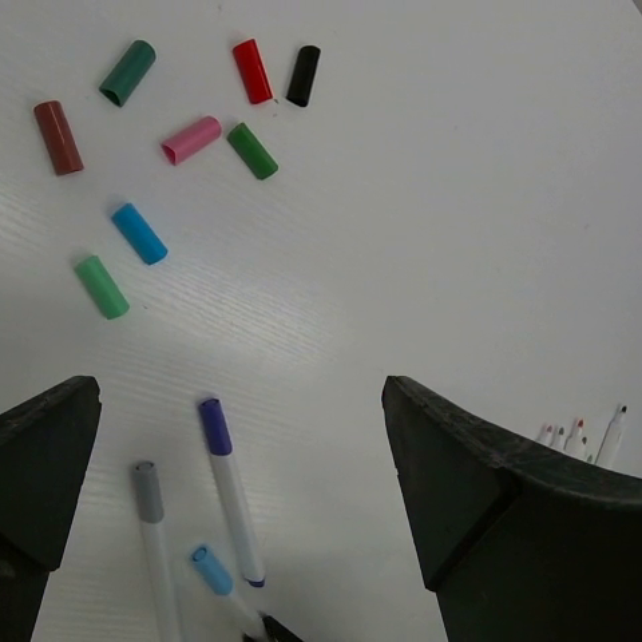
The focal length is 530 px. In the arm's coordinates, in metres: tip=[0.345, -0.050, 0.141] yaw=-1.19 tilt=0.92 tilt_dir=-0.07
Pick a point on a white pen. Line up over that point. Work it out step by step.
White pen: pixel (225, 468)
Where the gripper would land: (120, 342)
Gap right in the picture ≈ 0.058 m
Gap up in the picture ≈ -0.076 m
Picture right, in the arm's axes = (cos(yaw), sin(yaw)) = (cos(-1.19), sin(-1.19)) = (0.372, -0.928)
Picture up, in the arm's axes = (-sin(yaw), cos(yaw)) = (0.928, 0.372)
Move = gap right × picture right + gap up × picture up = 0.058 × (0.372, -0.928) + (-0.076) × (0.928, 0.372) = (-0.049, -0.082) m
New position = tip + move = (0.345, -0.050) + (-0.049, -0.082) = (0.296, -0.132) m
Length of the move = √((-0.049)² + (-0.082)²) = 0.096 m
Lined up before the move (within 0.02 m)? 0.096 ≥ 0.02, so no
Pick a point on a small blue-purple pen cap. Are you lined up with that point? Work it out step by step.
Small blue-purple pen cap: pixel (210, 411)
Where the gripper would land: (120, 342)
Gap right in the picture ≈ 0.047 m
Gap up in the picture ≈ -0.040 m
Picture right, in the arm's axes = (cos(yaw), sin(yaw)) = (cos(-1.19), sin(-1.19)) = (0.372, -0.928)
Picture up, in the arm's axes = (-sin(yaw), cos(yaw)) = (0.928, 0.372)
Move = gap right × picture right + gap up × picture up = 0.047 × (0.372, -0.928) + (-0.040) × (0.928, 0.372) = (-0.020, -0.058) m
New position = tip + move = (0.345, -0.050) + (-0.020, -0.058) = (0.325, -0.108) m
Length of the move = √((-0.020)² + (-0.058)²) = 0.061 m
Lined up (within 0.02 m)? 0.061 ≥ 0.02, so no
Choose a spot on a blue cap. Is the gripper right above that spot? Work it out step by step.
Blue cap: pixel (205, 561)
Where the gripper would land: (120, 342)
Gap right in the picture ≈ 0.045 m
Gap up in the picture ≈ -0.128 m
Picture right, in the arm's axes = (cos(yaw), sin(yaw)) = (cos(-1.19), sin(-1.19)) = (0.372, -0.928)
Picture up, in the arm's axes = (-sin(yaw), cos(yaw)) = (0.928, 0.372)
Move = gap right × picture right + gap up × picture up = 0.045 × (0.372, -0.928) + (-0.128) × (0.928, 0.372) = (-0.102, -0.089) m
New position = tip + move = (0.345, -0.050) + (-0.102, -0.089) = (0.243, -0.139) m
Length of the move = √((-0.102)² + (-0.089)²) = 0.135 m
Lined up (within 0.02 m)? 0.135 ≥ 0.02, so no
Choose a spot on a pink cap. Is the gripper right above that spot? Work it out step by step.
Pink cap: pixel (198, 134)
Where the gripper would land: (120, 342)
Gap right in the picture ≈ 0.038 m
Gap up in the picture ≈ 0.104 m
Picture right, in the arm's axes = (cos(yaw), sin(yaw)) = (cos(-1.19), sin(-1.19)) = (0.372, -0.928)
Picture up, in the arm's axes = (-sin(yaw), cos(yaw)) = (0.928, 0.372)
Move = gap right × picture right + gap up × picture up = 0.038 × (0.372, -0.928) + 0.104 × (0.928, 0.372) = (0.111, 0.003) m
New position = tip + move = (0.345, -0.050) + (0.111, 0.003) = (0.456, -0.047) m
Length of the move = √(0.111² + 0.003²) = 0.111 m
Lined up (within 0.02 m)? 0.111 ≥ 0.02, so no
